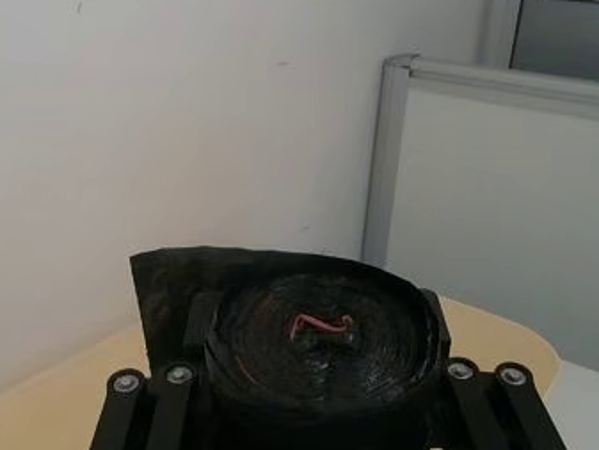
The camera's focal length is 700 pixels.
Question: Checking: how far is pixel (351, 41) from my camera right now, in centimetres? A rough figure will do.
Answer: approx. 66 centimetres

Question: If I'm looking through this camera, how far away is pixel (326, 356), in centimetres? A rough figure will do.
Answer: approx. 15 centimetres

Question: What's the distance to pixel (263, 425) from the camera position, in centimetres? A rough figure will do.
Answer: approx. 14 centimetres

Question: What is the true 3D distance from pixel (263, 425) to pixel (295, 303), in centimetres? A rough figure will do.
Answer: approx. 3 centimetres

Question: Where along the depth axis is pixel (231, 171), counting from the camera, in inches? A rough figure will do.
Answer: approx. 23 inches

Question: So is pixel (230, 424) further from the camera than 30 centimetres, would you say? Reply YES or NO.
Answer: NO

